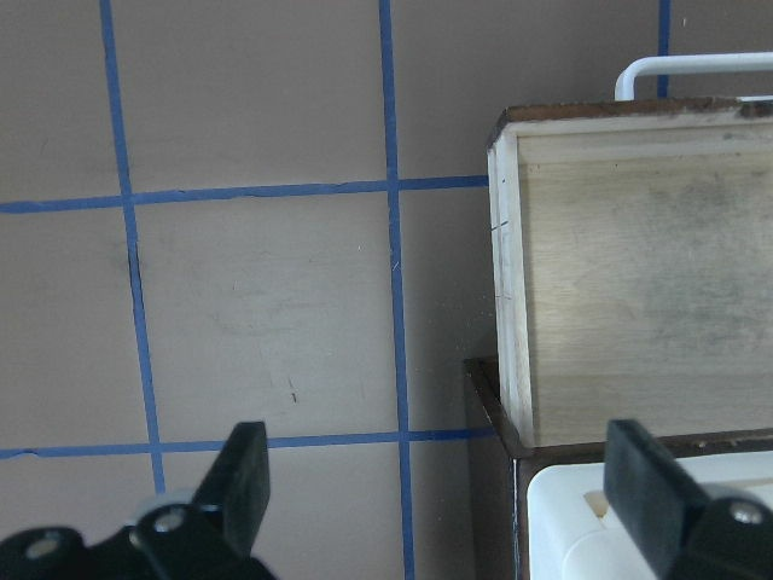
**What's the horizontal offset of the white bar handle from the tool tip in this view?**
right: 0.207 meters

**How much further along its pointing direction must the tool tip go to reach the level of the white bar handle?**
0.240 meters

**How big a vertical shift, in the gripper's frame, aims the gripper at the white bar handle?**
up: 0.140 meters

